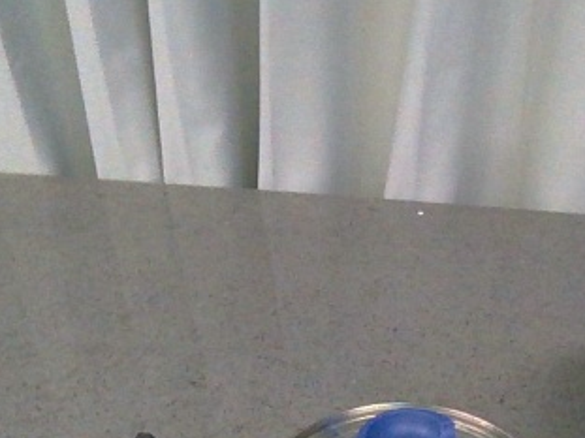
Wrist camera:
### Find the distance between the spot at pixel (x=508, y=324) and the camera. Reply in plain English.
The spot at pixel (x=508, y=324) sits about 54.3 cm away.

### In this picture, how far from the camera is the spot at pixel (x=326, y=258)? Reply in plain English.
Roughly 65.1 cm from the viewpoint.

### Identify whichever of the spot at pixel (x=187, y=168) and the spot at pixel (x=576, y=70) lies farther from the camera. Reply in plain English.
The spot at pixel (x=187, y=168), it's more distant.

### The spot at pixel (x=187, y=168) from the spot at pixel (x=576, y=70), distance? Reply in plain English.
My estimate is 38.3 cm.

### What depth does the camera see the spot at pixel (x=110, y=108) at? Reply in plain English.
Its depth is about 75.4 cm.

### Is the gap between the camera and the spot at pixel (x=98, y=21) smaller than 100 cm? Reply YES or NO.
YES

